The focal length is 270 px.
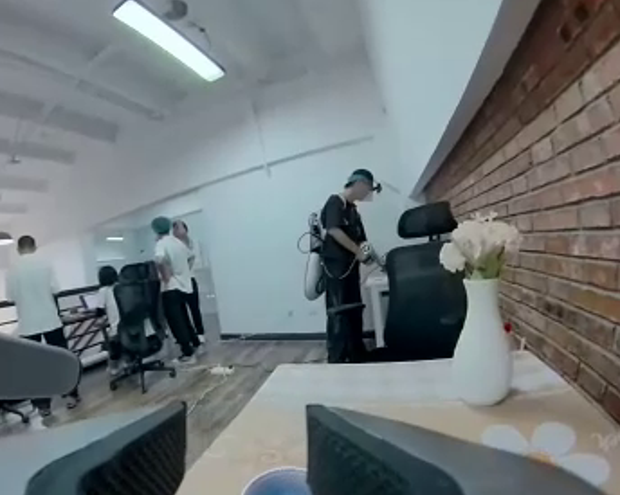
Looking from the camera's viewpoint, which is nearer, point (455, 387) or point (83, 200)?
point (455, 387)

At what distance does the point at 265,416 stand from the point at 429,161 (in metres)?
1.506

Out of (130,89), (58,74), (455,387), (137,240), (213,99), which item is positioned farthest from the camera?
(137,240)

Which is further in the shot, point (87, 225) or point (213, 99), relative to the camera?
point (87, 225)

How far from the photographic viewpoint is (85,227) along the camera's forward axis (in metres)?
4.151

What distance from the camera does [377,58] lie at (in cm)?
219.8

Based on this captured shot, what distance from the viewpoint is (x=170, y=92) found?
307.8 cm

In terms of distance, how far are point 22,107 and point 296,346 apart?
15.630 ft

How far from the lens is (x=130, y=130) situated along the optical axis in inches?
146.05

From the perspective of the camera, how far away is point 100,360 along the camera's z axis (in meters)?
2.575

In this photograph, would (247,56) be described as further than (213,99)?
No

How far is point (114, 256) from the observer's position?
4.104 m

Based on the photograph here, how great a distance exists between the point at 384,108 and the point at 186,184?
265.5 cm

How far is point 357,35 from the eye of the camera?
8.567ft

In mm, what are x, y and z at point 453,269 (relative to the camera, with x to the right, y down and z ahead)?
(239, 32, 447)

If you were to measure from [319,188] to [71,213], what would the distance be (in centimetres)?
514.8

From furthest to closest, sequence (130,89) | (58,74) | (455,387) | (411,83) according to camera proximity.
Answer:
(130,89) > (58,74) > (411,83) > (455,387)

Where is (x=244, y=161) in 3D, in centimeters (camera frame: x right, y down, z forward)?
(-78.3, -109.1, 325.9)

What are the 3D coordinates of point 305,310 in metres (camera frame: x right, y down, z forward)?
(-0.038, 0.729, 3.122)

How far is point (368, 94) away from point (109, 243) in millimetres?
4780

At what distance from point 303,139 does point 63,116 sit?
11.457ft

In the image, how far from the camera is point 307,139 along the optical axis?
120.48 inches

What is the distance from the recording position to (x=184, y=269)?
260.7 centimetres
